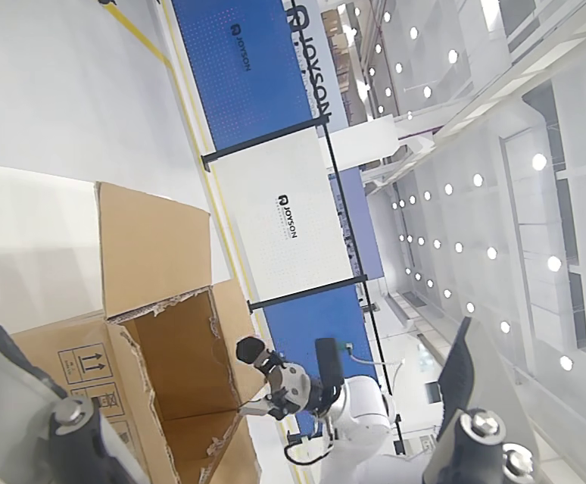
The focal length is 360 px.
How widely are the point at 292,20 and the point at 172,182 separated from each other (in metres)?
1.786

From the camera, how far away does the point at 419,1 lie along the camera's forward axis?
21.072 feet

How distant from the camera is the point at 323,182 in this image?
3190mm

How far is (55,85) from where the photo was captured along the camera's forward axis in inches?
63.64

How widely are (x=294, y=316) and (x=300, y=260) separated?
20.63 inches

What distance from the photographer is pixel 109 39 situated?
2243 millimetres

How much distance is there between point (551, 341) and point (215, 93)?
5.626 m

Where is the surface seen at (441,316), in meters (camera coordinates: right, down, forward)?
(3.021, 1.484, 7.217)

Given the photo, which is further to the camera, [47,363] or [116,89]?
[116,89]

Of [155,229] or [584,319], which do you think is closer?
[155,229]

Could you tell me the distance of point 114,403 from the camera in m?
0.301

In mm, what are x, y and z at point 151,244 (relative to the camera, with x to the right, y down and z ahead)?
(-152, 2, 391)

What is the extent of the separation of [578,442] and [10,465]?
6618 millimetres

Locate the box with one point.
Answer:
(157, 264)

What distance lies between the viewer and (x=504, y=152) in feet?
18.458

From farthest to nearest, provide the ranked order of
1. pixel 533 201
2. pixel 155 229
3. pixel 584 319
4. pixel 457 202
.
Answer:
1. pixel 457 202
2. pixel 533 201
3. pixel 584 319
4. pixel 155 229

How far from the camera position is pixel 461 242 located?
702.9 cm

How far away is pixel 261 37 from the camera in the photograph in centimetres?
317.2
